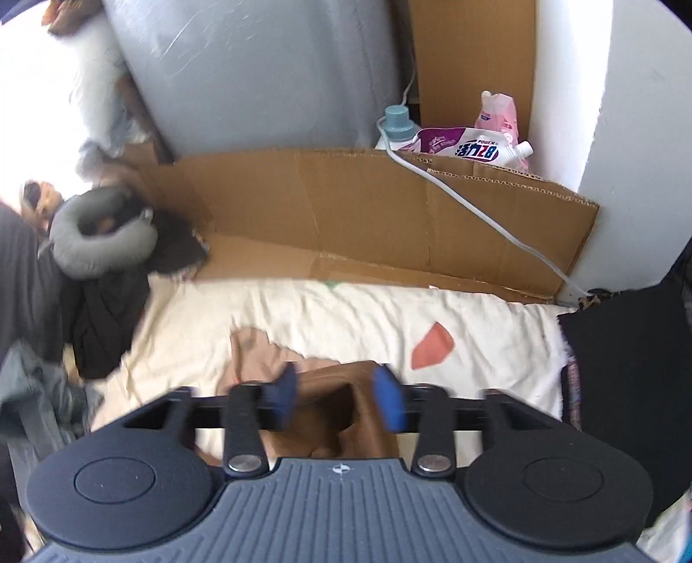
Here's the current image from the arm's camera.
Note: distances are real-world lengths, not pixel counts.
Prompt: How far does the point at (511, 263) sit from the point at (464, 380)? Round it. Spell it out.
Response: nineteen centimetres

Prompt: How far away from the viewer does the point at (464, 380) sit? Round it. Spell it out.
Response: forty-three centimetres

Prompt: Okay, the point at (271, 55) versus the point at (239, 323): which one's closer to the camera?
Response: the point at (271, 55)

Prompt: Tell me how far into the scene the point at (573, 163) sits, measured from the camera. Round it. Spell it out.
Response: thirty-four centimetres

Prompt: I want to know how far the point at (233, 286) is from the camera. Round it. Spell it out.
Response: fifty-nine centimetres

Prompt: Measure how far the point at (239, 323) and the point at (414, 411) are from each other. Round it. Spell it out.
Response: fifty-one centimetres

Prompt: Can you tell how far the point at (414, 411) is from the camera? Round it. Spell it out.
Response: eight centimetres

